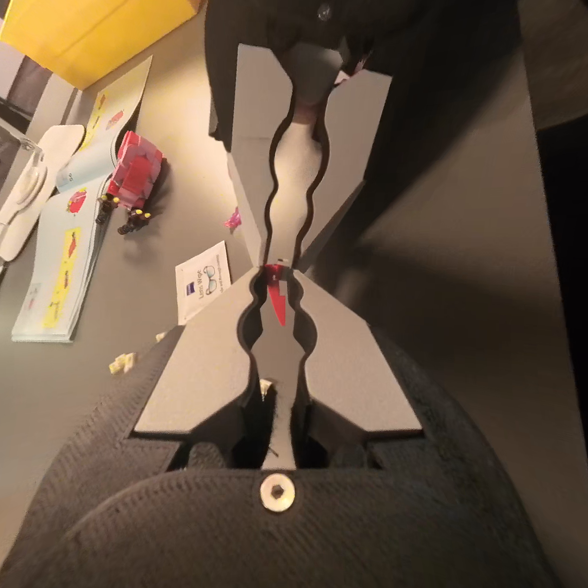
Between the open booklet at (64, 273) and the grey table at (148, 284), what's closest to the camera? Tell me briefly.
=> The grey table is nearer the lens.
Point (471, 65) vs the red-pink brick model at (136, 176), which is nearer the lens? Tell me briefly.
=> That's point (471, 65).
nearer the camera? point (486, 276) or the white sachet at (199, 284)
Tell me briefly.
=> Point (486, 276), I think.
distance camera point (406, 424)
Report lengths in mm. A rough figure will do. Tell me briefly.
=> It's 66 millimetres away.
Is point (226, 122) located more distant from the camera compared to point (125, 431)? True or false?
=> true
